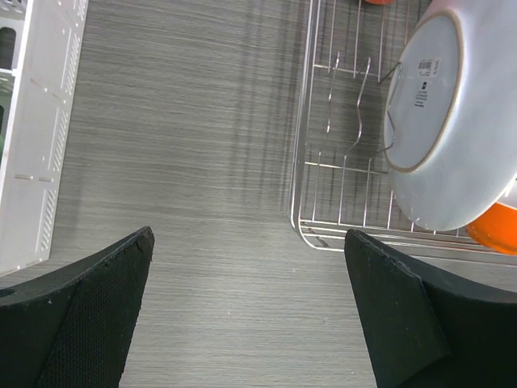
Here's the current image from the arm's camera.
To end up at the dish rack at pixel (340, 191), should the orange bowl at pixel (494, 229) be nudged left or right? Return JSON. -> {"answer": "left"}
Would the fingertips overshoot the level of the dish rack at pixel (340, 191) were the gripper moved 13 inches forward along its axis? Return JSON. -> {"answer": true}
